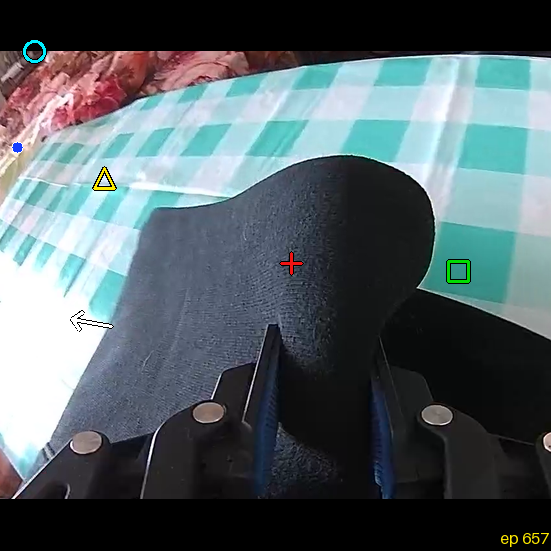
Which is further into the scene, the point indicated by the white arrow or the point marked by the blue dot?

The point marked by the blue dot.

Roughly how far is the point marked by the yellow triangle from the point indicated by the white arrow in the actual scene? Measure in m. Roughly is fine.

Roughly 0.25 m.

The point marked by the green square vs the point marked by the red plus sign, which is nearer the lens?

The point marked by the red plus sign.

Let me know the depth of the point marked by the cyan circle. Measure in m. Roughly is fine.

Roughly 2.06 m.

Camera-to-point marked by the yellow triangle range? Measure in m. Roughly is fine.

Roughly 0.58 m.

